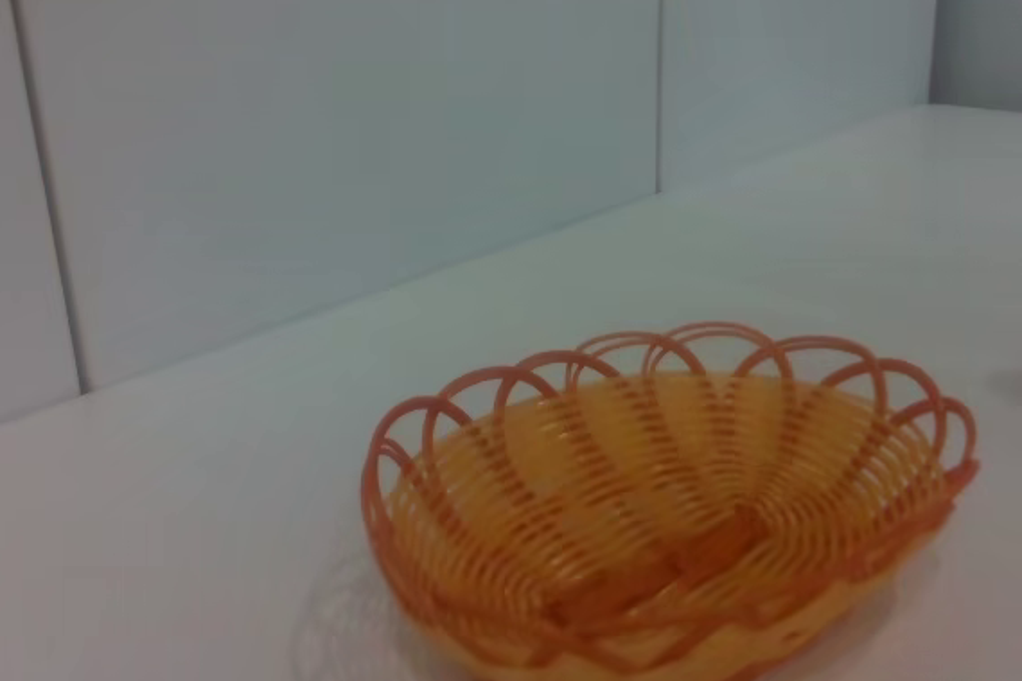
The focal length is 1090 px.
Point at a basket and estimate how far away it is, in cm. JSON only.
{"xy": [663, 500], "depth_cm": 33.1}
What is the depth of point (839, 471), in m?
0.33
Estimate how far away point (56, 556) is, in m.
0.35
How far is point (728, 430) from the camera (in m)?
0.35
